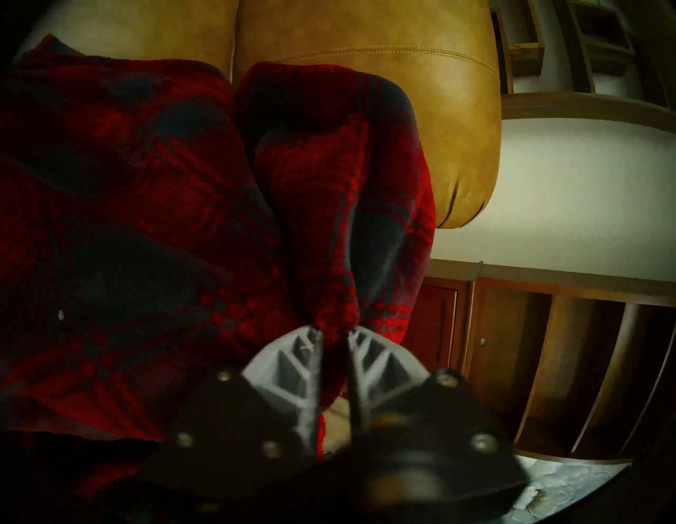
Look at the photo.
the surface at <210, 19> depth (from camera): 35.3 cm
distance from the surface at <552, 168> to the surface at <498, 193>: 28.5 cm
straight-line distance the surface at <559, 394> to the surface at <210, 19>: 200.6 cm
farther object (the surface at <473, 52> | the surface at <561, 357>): The surface at <561, 357>
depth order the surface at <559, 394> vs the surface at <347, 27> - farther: The surface at <559, 394>
